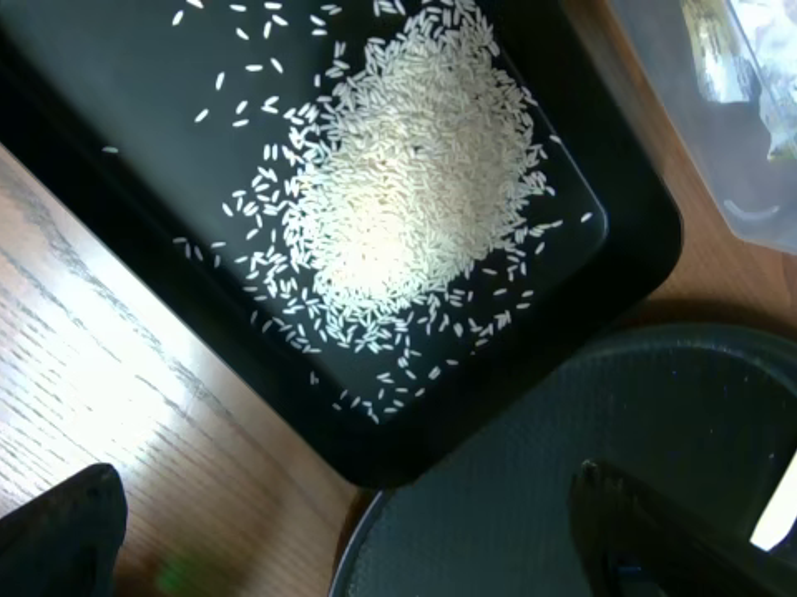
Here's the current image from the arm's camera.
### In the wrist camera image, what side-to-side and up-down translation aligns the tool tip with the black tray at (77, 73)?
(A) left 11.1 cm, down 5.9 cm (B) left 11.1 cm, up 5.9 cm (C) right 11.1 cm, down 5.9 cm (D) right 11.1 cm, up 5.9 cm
B

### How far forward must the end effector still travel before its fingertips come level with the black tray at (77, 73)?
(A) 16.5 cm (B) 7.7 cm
A

